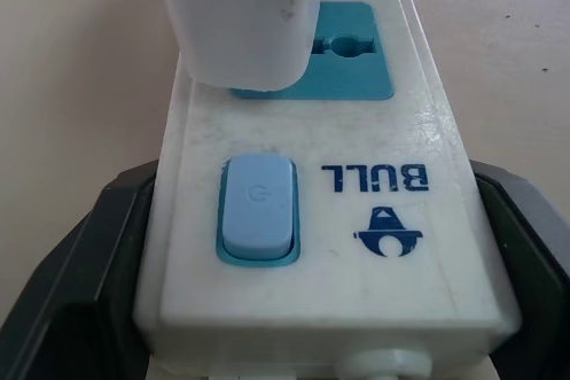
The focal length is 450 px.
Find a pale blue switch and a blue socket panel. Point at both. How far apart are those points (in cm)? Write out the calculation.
Pale blue switch: at (257, 208), depth ≈ 7.4 cm
Blue socket panel: at (350, 57), depth ≈ 10.3 cm
Difference across the image ≈ 3.6 cm
Depth difference = 10.3 - 7.4 = 2.9 cm
Straight-line distance = sqrt(difference across the image^2 + depth difference^2) = sqrt(3.6^2 + 2.9^2) = 4.6 cm
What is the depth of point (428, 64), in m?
0.102
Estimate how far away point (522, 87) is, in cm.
14.2
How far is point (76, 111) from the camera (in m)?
0.135
